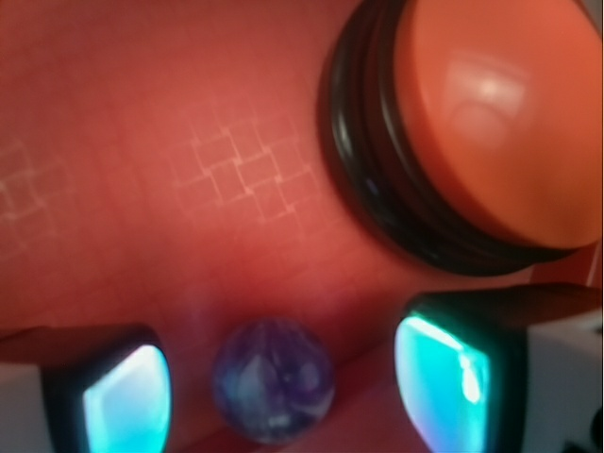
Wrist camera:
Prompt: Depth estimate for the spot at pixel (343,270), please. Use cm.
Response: 8.5 centimeters

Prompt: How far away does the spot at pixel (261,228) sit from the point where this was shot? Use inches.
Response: 3.2 inches

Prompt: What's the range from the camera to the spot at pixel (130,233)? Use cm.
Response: 7.6 centimeters

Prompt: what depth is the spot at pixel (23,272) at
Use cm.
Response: 7.1 centimeters

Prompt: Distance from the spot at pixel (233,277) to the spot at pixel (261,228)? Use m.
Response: 0.015 meters

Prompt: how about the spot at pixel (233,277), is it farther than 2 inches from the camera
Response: yes

